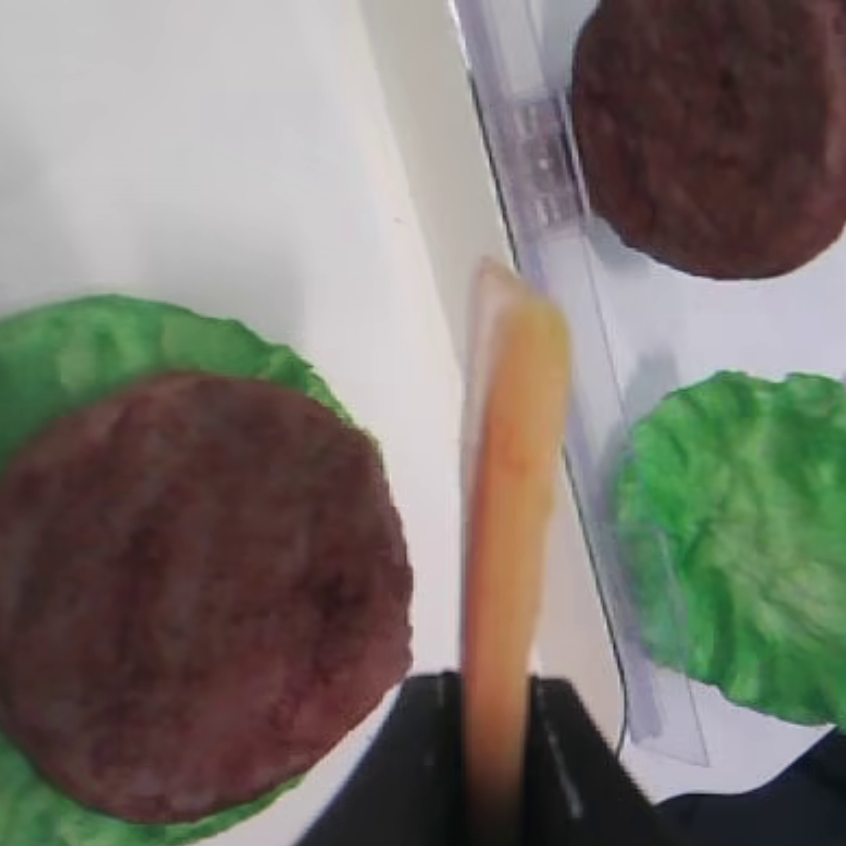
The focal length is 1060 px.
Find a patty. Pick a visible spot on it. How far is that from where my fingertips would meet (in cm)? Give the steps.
Where the fingertips would meet: at (489, 720), depth ~ 12.1 cm
Patty: at (190, 586), depth ~ 21.0 cm
Forward = object depth - fingertip depth = 21.0 - 12.1 = 8.9 cm
Right of the fingertips ~ -5.8 cm
Down from the fingertips ~ -0.6 cm
Total distance = sqrt(forward**2 + right**2 + down**2) = sqrt(8.9**2 + (-5.8)**2 + (-0.6)**2) = 10.6 cm
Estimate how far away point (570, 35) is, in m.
0.307
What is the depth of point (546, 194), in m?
0.298
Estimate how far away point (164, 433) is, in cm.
20.2
